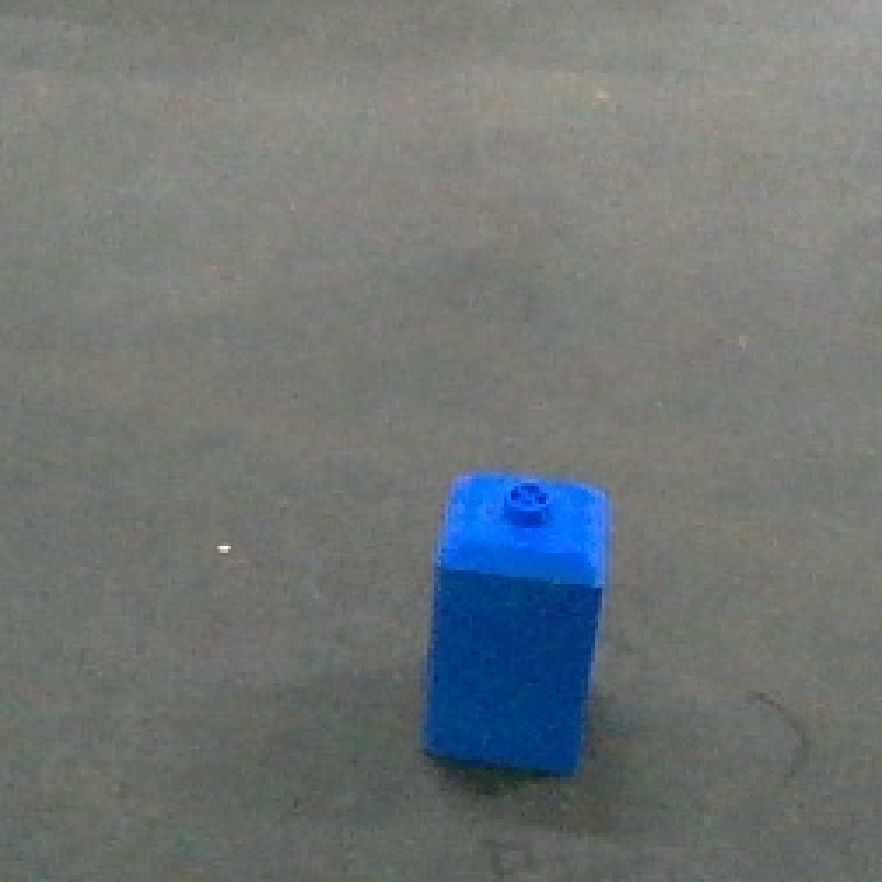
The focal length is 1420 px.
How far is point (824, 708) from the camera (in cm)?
42.7
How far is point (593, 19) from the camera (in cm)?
120.8
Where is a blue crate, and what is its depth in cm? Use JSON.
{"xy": [526, 540], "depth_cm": 37.1}
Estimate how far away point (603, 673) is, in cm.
43.6
